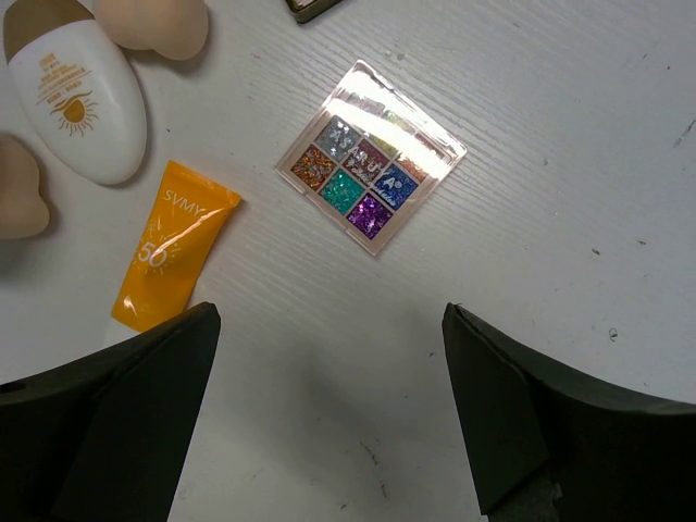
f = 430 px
Q: Would the beige sponge be cut away before the middle if you cropped the photo bit by bit from its right side?
A: No.
Q: If the image were flipped horizontally, which would be further left, the orange tube or the multicolour palette?
A: The multicolour palette.
Q: In a mirrored, selfie-style preview of this shot, which way from the orange tube is the multicolour palette: left or right?
A: Left.
Q: Turned upside down, would this picture show the white egg-shaped bottle at (74, 92) on the gripper's left?
A: No.
Q: After a vertical cut through the gripper's center, which piece, right or left, should I keep to hold on to the beige sponge?
A: Left.
Q: After a quarter turn to the right, which edge would the white egg-shaped bottle at (74, 92) be closer to, the bottom or top?
A: Top.
